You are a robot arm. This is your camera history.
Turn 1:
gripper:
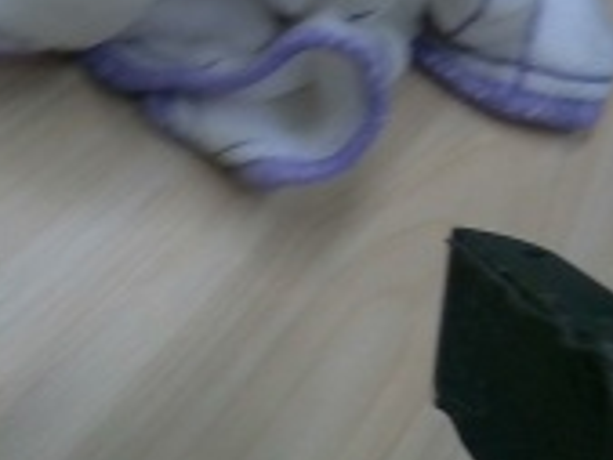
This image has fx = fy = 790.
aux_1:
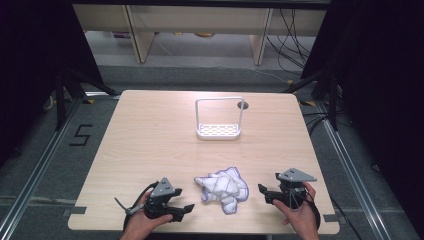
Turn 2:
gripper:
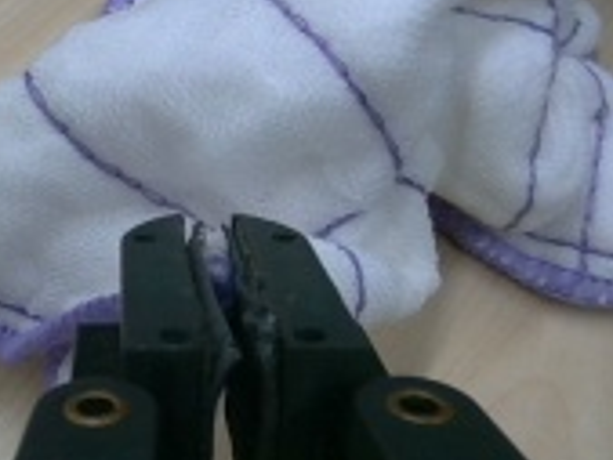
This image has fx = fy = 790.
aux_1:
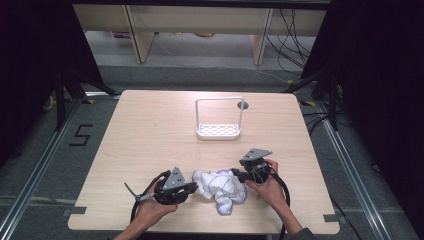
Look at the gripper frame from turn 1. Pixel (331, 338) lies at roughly 14.2 centimeters from the camera.
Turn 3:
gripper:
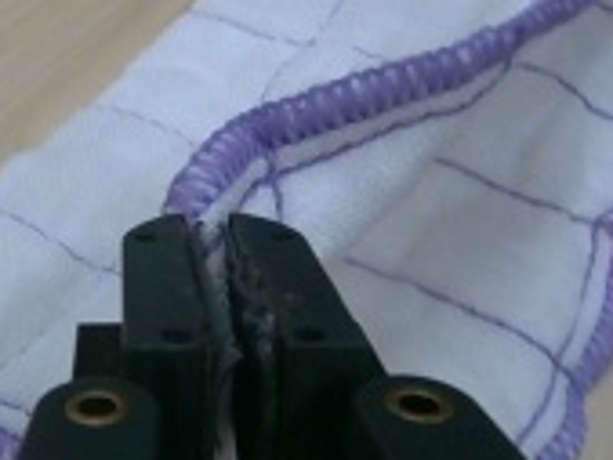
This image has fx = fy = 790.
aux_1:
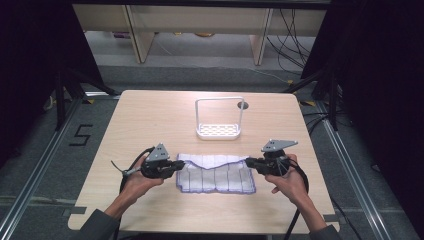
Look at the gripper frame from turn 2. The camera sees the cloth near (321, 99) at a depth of 13.5 centimeters.
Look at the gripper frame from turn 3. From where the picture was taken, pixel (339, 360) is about 7.7 centimeters away.
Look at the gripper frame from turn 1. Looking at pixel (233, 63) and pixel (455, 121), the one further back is pixel (455, 121).
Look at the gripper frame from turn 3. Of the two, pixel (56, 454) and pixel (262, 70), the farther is pixel (262, 70).
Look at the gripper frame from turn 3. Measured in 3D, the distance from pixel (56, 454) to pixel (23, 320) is 10.2 centimeters.
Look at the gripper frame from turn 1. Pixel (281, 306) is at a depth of 14.2 centimeters.
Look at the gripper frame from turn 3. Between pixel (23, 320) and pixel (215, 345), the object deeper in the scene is pixel (23, 320).
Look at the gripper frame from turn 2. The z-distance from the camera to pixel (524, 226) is 17.0 centimeters.
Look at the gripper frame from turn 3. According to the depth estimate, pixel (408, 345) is 17.6 centimeters from the camera.
